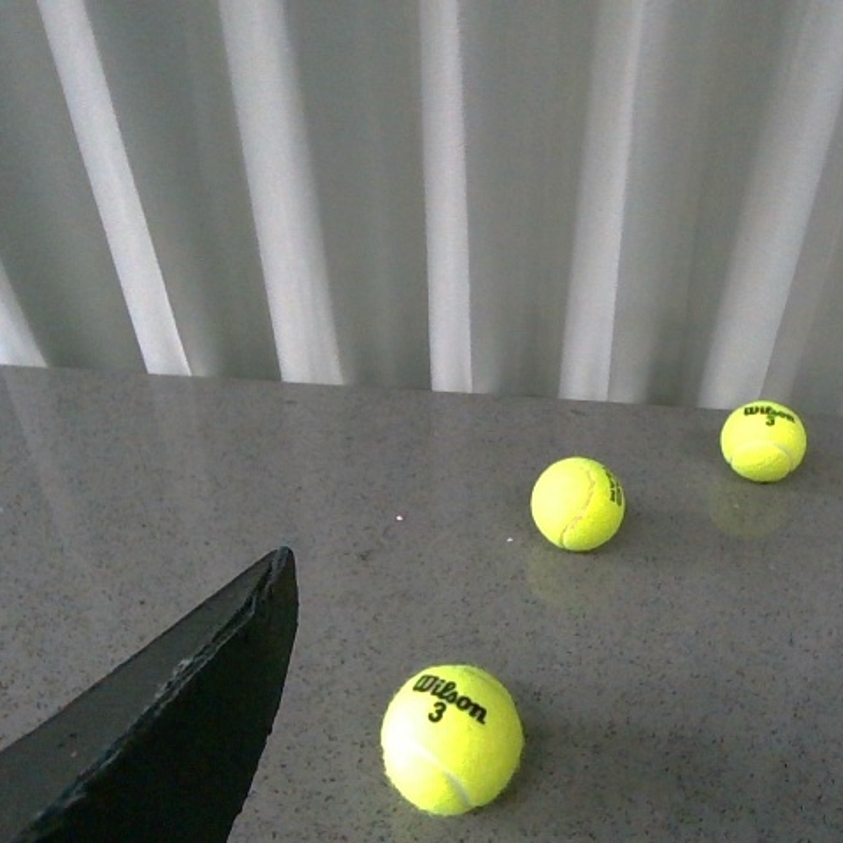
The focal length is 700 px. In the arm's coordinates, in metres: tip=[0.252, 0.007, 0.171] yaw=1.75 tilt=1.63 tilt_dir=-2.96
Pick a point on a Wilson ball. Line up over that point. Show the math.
Wilson ball: at (452, 740)
Where the gripper would land: below the picture
Error right in the picture: about -0.031 m
Error up in the picture: about 0.137 m
Picture right, in the arm's axes = (cos(yaw), sin(yaw)) = (cos(1.75), sin(1.75)) = (-0.178, 0.984)
Picture up, in the arm's axes = (-sin(yaw), cos(yaw)) = (-0.984, -0.178)
Move = error right * picture right + error up * picture up = -0.031 * (-0.178, 0.984) + 0.137 * (-0.984, -0.178) = (-0.129, -0.055) m
New position = tip + move = (0.252, 0.007) + (-0.129, -0.055) = (0.123, -0.048) m
Length of the move = sqrt((-0.129)^2 + (-0.055)^2) = 0.140 m
Lined up already (within 0.02 m)? 0.140 >= 0.02, so no
